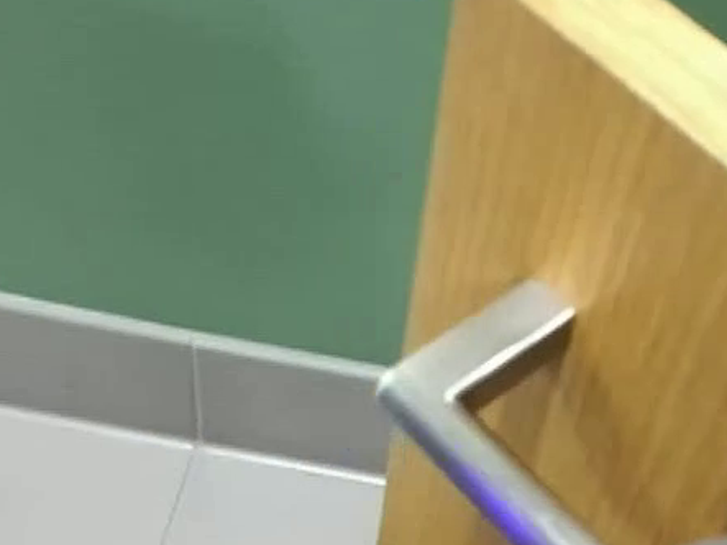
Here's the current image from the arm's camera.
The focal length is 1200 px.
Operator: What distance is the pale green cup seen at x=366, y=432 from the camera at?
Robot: I can't tell, because I don't see any pale green cup.
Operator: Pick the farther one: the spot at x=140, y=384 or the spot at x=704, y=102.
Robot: the spot at x=140, y=384
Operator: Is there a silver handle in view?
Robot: yes
